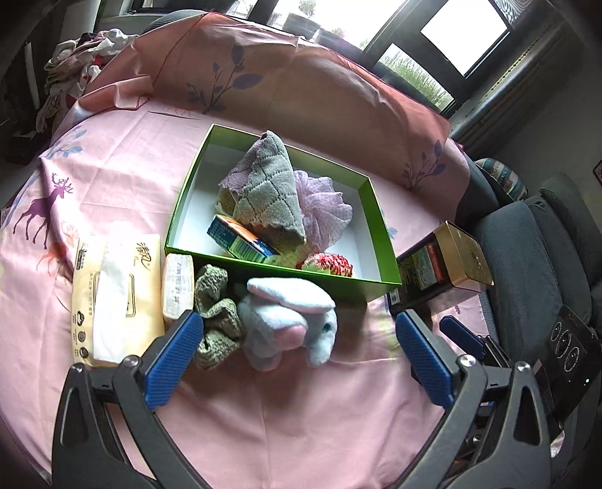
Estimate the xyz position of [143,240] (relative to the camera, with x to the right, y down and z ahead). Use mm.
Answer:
(-149, -6, 181)

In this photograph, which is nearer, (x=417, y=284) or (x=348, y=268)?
(x=348, y=268)

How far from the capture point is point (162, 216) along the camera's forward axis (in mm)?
249

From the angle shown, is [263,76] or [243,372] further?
[263,76]

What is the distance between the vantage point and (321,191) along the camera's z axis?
30.0 cm

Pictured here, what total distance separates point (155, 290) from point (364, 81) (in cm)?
62.4

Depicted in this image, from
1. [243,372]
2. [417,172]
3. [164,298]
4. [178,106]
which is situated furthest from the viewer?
[417,172]

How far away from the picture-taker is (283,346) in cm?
16.8

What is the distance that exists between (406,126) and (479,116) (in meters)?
0.863

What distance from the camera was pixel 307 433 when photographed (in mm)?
190

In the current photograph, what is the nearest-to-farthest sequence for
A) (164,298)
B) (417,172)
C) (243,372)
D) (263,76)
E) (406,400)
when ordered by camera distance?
(164,298) < (243,372) < (406,400) < (263,76) < (417,172)

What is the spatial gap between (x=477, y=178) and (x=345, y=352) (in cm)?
87.8

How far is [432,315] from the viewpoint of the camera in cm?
37.5

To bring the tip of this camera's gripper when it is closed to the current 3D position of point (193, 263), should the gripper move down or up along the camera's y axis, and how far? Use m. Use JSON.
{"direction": "up", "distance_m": 0.020}

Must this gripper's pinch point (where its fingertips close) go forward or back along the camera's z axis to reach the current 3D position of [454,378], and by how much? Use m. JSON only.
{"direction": "back", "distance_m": 0.072}

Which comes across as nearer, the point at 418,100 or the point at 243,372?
the point at 243,372

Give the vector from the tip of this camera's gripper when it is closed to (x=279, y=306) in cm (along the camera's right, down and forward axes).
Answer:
(-1.8, 1.3, 4.9)

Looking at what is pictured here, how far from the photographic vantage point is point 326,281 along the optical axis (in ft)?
0.793

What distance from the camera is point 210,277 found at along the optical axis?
0.566 feet

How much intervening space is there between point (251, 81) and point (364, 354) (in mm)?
558

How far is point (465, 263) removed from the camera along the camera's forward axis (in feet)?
0.826

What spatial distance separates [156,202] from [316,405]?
1.033 feet

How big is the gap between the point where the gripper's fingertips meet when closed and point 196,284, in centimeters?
9.3

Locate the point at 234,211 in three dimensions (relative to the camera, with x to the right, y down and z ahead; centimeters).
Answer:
(-8.3, -4.3, 27.4)

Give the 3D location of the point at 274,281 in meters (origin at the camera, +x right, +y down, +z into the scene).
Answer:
(-0.023, 0.030, 0.190)

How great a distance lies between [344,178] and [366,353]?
0.921 ft

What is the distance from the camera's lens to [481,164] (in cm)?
85.2
